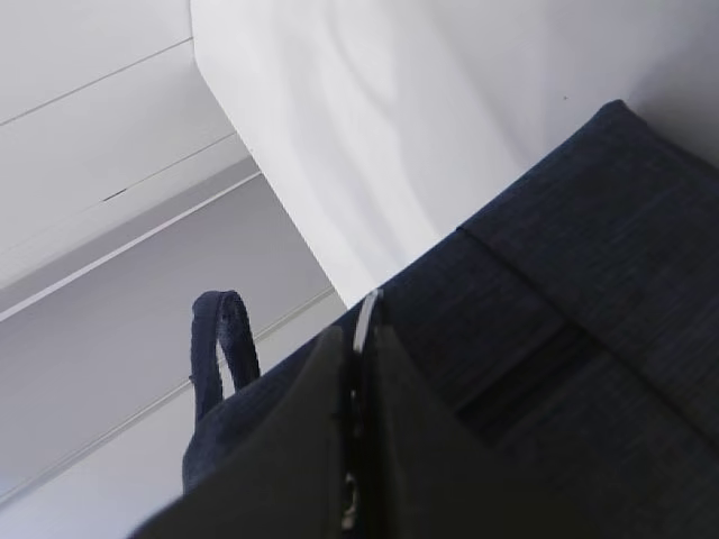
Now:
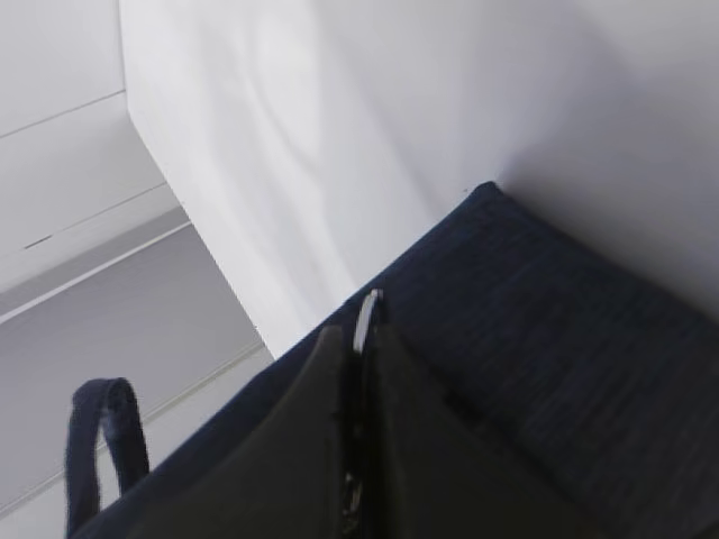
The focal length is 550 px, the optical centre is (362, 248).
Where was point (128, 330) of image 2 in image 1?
[206, 277]
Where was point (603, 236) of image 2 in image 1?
out of view
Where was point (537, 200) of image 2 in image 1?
[668, 124]
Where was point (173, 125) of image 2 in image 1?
[246, 70]
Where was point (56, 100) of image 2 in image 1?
[132, 50]
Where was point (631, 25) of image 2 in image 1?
out of view
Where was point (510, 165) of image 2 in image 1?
[637, 86]
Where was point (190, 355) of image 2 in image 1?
[264, 300]
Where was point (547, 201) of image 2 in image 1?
[681, 124]
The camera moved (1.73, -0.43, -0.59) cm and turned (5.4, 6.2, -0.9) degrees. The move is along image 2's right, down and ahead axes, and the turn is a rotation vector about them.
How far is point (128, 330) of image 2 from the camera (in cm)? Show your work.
In image 1: (206, 277)
Lens distortion: small
Corrected for the turn = (206, 277) rotated by (-5.4, -6.2, 0.9) degrees = (137, 328)
Shift in x = 137 - 128 = 9 px, too small to triangulate
Depth: about 116.4 cm
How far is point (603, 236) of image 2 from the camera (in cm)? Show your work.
In image 1: out of view, so can't triangulate
Depth: about 19.2 cm
